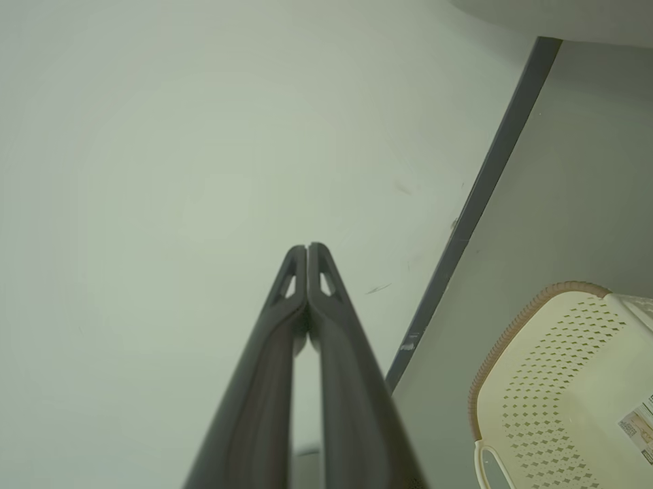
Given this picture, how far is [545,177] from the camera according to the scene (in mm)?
552

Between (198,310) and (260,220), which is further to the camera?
(198,310)

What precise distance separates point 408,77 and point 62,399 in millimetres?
1041

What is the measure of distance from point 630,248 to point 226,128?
55.6 centimetres

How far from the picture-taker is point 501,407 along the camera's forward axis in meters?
0.49

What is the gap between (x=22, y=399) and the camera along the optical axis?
727mm

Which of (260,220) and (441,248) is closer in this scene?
(260,220)

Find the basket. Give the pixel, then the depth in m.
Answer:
(577, 380), 0.467 m

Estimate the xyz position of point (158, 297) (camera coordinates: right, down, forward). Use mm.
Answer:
(-342, 110, 655)

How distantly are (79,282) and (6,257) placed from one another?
0.12 meters

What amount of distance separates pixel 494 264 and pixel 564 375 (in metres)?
0.23

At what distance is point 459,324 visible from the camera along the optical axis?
741mm

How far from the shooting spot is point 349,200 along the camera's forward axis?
2.031ft

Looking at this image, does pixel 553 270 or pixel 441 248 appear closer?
pixel 553 270

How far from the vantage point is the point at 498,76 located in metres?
0.54

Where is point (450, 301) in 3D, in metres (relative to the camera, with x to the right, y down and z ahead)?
(0.276, 0.126, 0.777)

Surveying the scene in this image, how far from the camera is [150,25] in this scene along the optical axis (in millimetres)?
392

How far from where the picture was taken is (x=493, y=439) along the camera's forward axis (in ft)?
1.54
